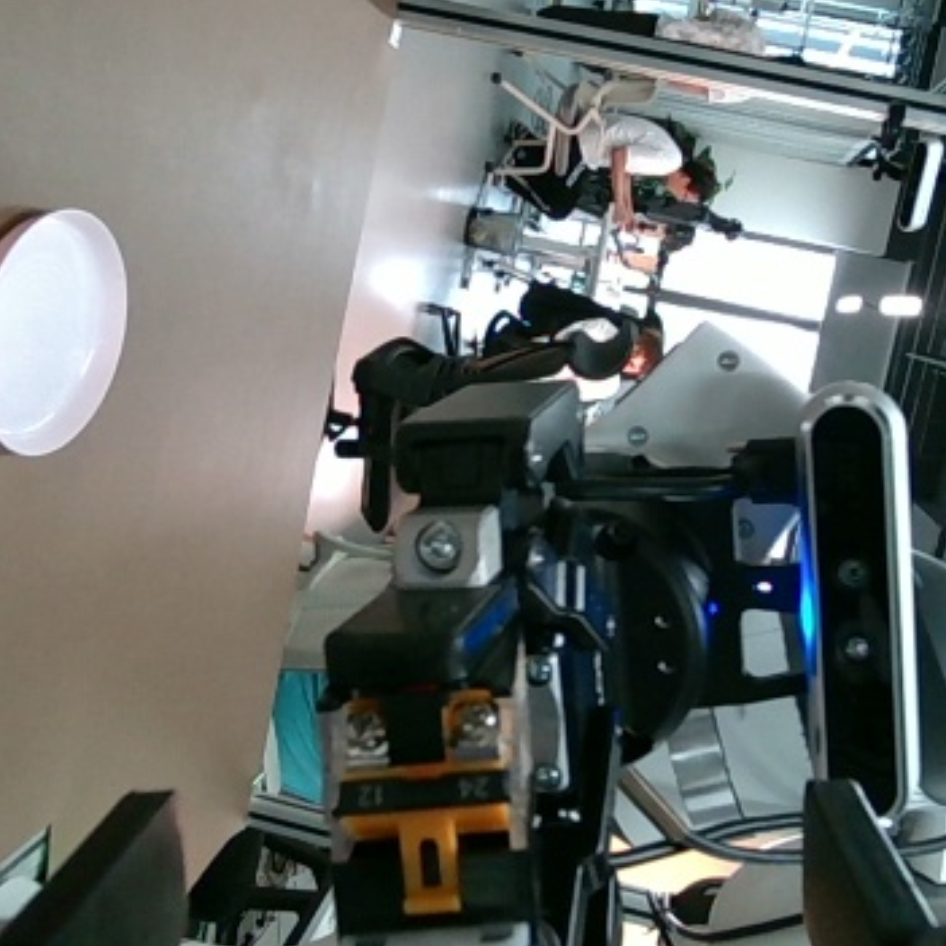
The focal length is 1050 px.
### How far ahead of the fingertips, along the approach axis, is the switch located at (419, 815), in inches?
That'd be 0.9in.

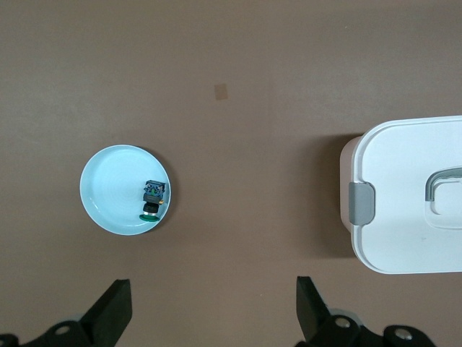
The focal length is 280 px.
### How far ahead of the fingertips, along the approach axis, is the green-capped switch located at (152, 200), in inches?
That'd be 15.2in.

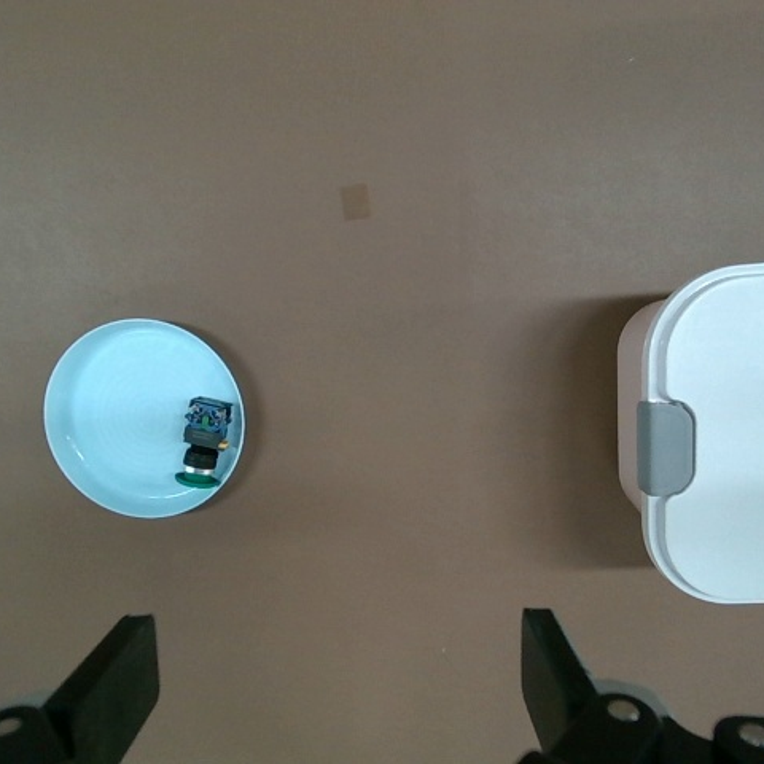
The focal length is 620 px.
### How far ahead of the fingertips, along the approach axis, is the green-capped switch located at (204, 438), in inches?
That'd be 15.2in.

